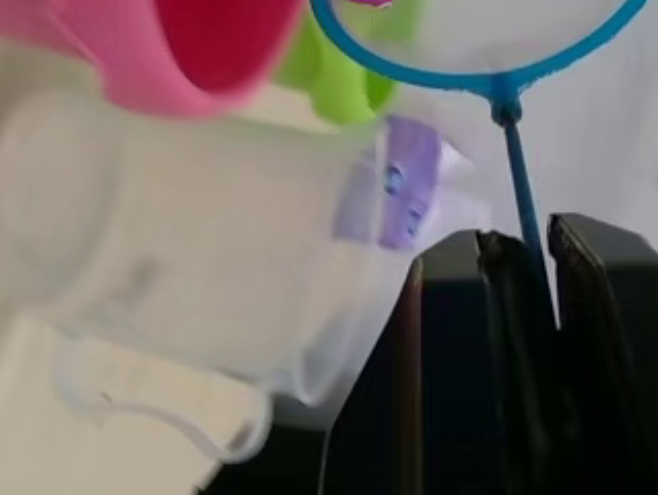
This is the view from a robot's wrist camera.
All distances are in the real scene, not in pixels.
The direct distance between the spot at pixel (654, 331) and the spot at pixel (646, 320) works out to 1 millimeter.
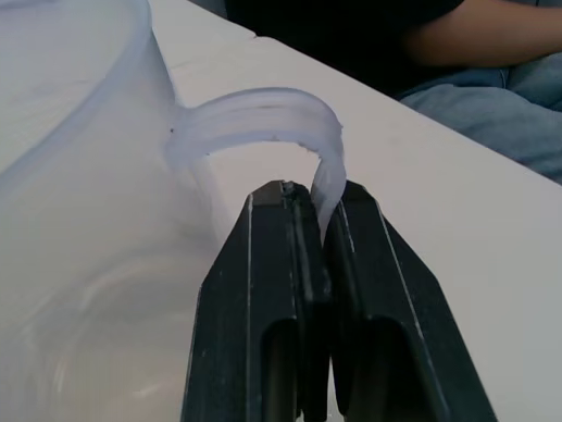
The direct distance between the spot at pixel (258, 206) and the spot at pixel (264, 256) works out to 11 millimeters.
